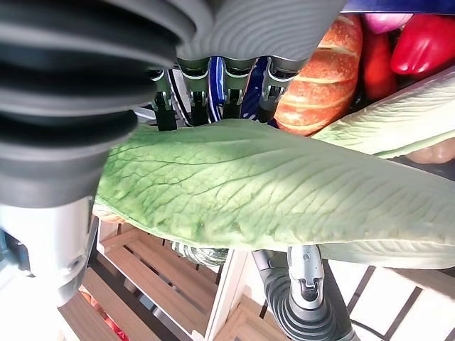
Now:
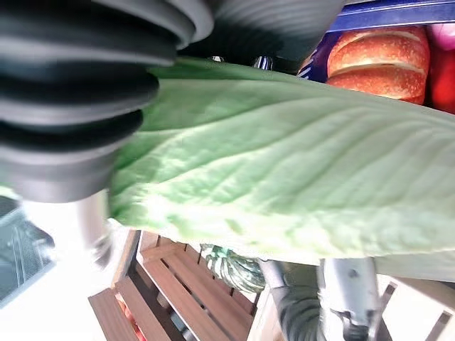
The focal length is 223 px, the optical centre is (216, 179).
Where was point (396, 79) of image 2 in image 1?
[332, 63]
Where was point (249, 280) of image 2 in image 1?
[212, 255]
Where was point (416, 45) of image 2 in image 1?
[351, 29]
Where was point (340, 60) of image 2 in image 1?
hidden
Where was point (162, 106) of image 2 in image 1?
hidden
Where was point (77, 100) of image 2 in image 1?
on the gripper
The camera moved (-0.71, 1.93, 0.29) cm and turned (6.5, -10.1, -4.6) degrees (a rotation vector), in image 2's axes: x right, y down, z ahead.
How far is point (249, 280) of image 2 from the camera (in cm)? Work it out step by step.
In image 1: (212, 255)
Lens distortion: small
With the camera's turn undone = (212, 255) rotated by (-6.5, 10.1, 4.6) degrees = (245, 287)
Shift in y = 287 - 280 = 7 px, too small to triangulate
Estimated depth ≈ 47.8 cm
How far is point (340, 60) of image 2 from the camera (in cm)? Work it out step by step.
In image 1: hidden, so can't triangulate
Estimated depth ≈ 33.6 cm
